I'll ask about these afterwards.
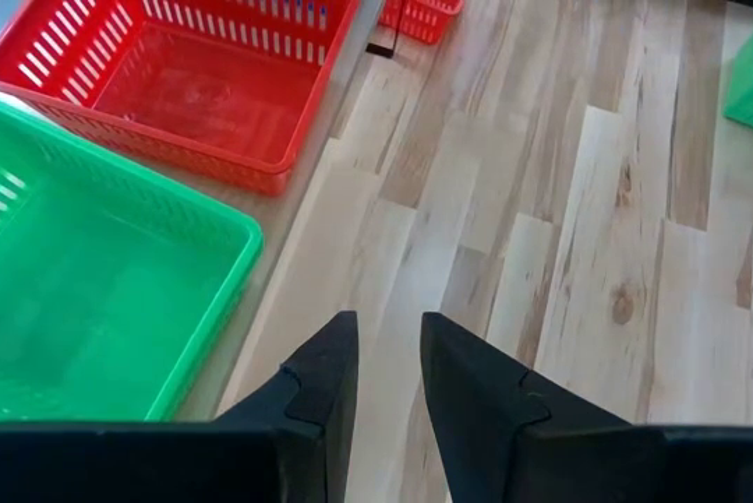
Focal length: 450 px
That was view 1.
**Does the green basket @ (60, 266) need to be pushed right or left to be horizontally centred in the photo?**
Right

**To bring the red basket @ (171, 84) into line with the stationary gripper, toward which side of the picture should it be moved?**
Right

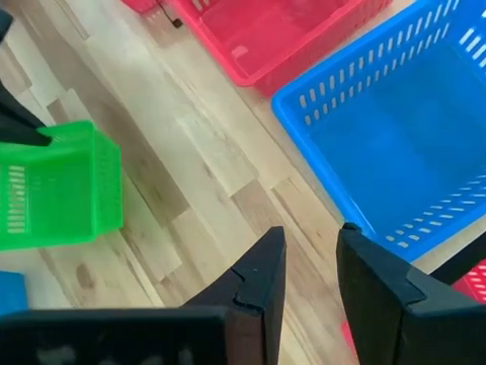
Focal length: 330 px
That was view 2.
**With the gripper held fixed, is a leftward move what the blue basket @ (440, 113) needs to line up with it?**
Yes

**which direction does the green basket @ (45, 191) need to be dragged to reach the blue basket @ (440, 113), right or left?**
Right

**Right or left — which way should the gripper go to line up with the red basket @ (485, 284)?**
Right

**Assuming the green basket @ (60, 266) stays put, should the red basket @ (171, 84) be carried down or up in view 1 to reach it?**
Down

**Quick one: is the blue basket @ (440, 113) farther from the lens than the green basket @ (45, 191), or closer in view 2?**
Closer

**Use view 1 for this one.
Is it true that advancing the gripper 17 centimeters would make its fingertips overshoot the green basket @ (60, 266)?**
Yes

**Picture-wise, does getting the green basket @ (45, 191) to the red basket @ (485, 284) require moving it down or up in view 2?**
Down

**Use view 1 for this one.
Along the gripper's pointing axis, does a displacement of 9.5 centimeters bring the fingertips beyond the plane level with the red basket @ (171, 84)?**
No

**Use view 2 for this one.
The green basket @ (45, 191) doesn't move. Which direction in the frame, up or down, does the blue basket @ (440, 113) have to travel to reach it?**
Down

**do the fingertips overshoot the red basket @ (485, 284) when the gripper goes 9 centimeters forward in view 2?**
No

